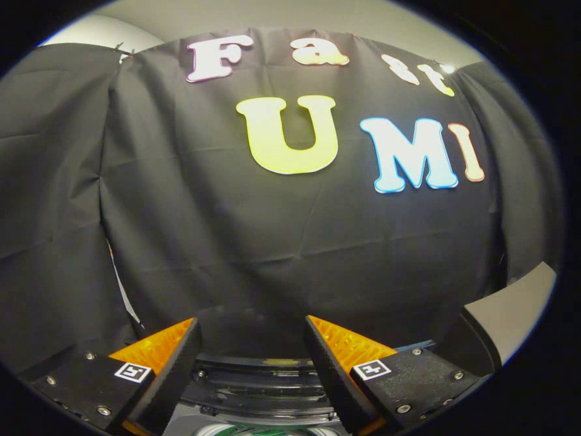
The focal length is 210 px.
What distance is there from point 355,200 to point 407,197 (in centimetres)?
19.4

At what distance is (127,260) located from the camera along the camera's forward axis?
0.46 meters

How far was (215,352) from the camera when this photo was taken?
0.57 metres

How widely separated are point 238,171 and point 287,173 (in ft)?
0.47

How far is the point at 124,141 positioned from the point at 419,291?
1.18m

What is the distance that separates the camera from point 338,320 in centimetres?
65.5

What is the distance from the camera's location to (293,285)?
2.051 ft

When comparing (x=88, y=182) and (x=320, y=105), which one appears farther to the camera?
(x=320, y=105)

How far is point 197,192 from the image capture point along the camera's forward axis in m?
0.56

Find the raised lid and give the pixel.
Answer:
(511,311)

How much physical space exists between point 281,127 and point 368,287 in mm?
656

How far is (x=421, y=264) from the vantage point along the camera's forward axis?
0.65 m

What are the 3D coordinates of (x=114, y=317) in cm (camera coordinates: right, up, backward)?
(-49.2, -32.5, -38.6)

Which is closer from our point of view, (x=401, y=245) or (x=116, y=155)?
(x=116, y=155)

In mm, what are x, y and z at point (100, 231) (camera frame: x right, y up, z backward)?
(-525, -31, -421)

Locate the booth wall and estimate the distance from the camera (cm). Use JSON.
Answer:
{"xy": [225, 249], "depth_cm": 58.3}

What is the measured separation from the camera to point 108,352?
0.31m

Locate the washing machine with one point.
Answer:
(256, 395)

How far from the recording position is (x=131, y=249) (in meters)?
0.47

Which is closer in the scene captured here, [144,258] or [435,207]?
[144,258]
